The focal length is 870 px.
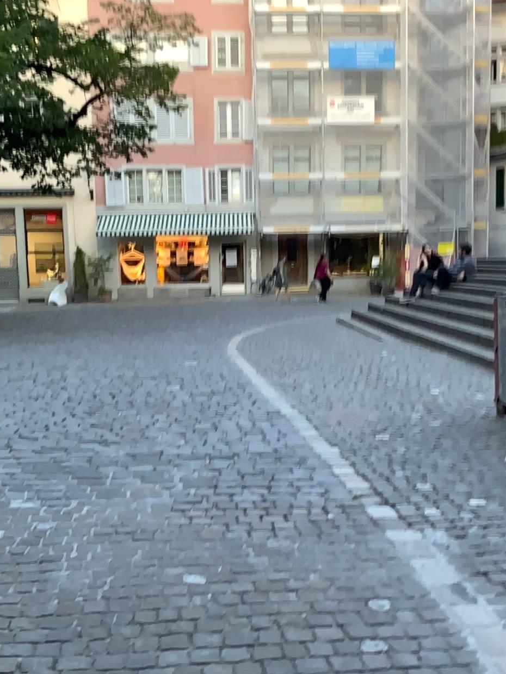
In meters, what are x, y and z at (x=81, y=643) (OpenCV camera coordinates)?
(-0.55, 0.99, 2.80)

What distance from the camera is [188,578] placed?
3.37 meters

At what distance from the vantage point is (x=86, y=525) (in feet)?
13.1

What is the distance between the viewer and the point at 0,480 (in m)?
4.64

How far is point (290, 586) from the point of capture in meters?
3.30

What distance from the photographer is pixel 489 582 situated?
3.30 metres

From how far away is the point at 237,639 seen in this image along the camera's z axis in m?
2.85

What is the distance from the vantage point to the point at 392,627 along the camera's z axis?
9.63 feet

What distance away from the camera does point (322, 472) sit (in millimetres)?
4849

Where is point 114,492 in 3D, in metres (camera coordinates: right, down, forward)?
(-0.71, 0.81, 4.50)

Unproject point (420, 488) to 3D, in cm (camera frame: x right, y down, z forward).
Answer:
(88, 80, 453)

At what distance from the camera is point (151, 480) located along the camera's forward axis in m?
4.72
